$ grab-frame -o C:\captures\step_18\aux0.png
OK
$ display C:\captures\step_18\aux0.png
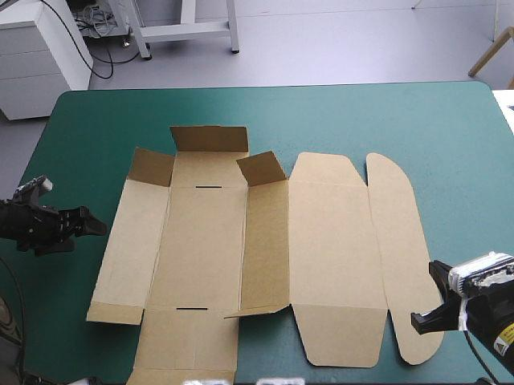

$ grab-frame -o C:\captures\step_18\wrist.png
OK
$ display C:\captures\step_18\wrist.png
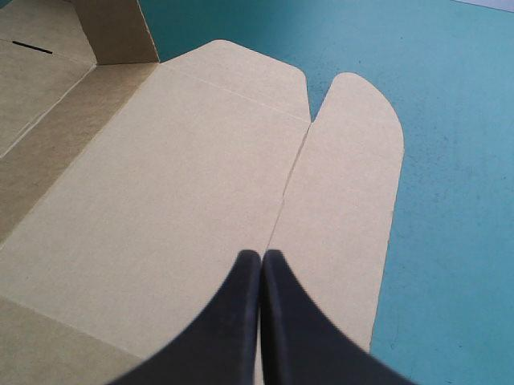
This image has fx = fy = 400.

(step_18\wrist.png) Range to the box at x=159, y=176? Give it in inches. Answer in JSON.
{"value_in": 14.6}
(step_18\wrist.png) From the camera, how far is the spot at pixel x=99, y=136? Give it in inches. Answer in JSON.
{"value_in": 15.6}
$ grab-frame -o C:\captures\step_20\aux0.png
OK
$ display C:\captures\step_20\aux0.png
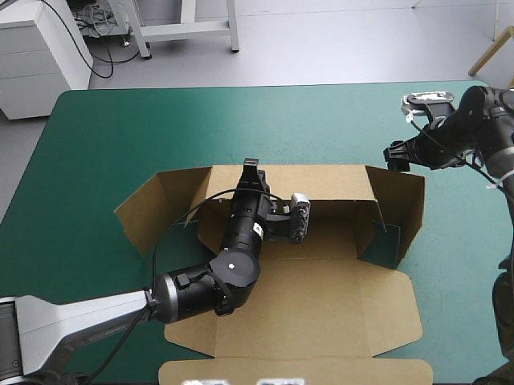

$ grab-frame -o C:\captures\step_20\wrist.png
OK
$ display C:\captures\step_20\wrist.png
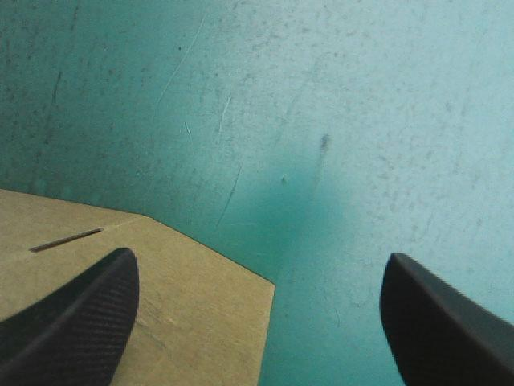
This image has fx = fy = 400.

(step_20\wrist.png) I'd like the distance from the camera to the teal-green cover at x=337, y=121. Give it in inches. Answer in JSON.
{"value_in": 10.5}
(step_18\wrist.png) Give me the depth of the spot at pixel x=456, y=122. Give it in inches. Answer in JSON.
{"value_in": 17.8}
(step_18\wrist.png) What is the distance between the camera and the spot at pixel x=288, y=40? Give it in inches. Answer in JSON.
{"value_in": 21.2}
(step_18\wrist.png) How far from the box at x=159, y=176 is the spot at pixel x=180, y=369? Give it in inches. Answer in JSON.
{"value_in": 12.6}
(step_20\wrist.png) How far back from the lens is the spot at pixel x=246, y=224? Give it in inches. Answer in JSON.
{"value_in": 10.8}
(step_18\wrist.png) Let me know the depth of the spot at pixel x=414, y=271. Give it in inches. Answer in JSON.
{"value_in": 13.1}
